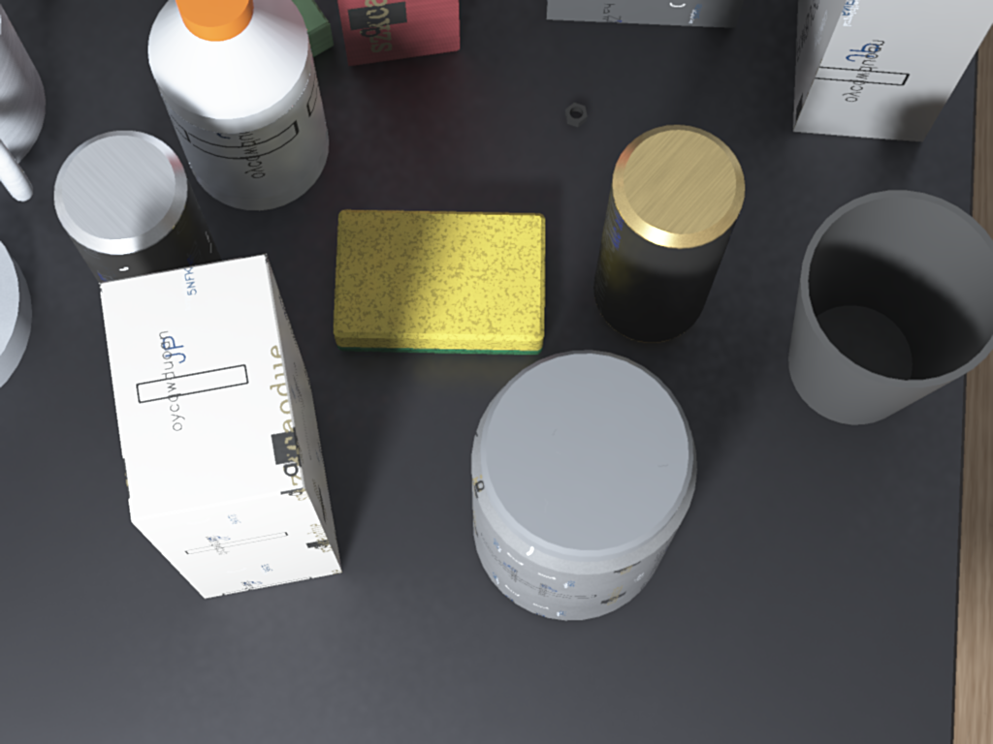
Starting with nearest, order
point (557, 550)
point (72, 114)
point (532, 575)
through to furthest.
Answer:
point (557, 550)
point (532, 575)
point (72, 114)

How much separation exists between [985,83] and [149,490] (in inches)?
44.50

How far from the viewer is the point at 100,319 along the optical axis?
0.819m

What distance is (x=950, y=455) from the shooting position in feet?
2.636

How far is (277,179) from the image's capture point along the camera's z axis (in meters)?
0.807

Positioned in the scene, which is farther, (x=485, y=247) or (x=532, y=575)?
(x=485, y=247)

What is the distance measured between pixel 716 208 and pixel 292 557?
228 mm

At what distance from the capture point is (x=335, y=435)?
2.639 ft

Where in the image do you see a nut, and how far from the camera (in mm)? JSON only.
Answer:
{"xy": [576, 108], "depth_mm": 849}

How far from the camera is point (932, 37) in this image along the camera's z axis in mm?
747

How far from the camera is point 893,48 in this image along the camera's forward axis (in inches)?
29.93

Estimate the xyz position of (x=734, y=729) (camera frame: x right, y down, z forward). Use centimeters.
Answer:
(10.5, 15.7, 76.7)

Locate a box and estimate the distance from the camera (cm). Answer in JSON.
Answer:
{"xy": [219, 426], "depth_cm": 62.9}

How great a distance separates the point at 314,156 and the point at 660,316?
181mm

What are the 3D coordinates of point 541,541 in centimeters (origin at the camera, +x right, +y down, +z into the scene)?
(1.7, 6.3, 64.7)

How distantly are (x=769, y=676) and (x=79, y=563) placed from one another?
31.3cm

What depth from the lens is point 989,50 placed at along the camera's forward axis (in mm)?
1567

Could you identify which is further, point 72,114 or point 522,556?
point 72,114

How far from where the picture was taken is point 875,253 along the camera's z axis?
771mm
